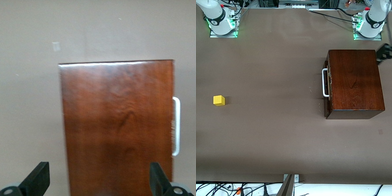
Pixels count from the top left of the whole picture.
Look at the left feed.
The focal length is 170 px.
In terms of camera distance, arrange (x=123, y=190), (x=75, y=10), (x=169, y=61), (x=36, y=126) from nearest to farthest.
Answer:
(x=169, y=61) → (x=123, y=190) → (x=75, y=10) → (x=36, y=126)

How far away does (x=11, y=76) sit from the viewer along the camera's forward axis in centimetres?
60.2

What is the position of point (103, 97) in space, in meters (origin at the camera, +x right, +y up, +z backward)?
(0.013, 0.001, -0.386)

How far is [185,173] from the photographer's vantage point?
61.4 cm

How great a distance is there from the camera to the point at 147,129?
1.282ft

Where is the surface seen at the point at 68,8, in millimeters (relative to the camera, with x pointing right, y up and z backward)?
(-96, 292, -570)

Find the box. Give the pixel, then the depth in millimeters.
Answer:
(118,130), 394 millimeters

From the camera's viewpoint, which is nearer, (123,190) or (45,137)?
(123,190)

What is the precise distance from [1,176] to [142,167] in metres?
0.54

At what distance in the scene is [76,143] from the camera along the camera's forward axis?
40.1 centimetres

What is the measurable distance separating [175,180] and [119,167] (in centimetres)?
35.5

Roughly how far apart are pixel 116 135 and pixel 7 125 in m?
0.43

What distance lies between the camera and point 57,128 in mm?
616

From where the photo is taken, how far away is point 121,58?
0.58m

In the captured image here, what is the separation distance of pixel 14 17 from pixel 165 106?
1.802ft

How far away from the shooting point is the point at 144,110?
386 millimetres

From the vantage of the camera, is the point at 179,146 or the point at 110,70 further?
the point at 179,146

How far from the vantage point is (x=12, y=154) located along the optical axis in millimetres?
634
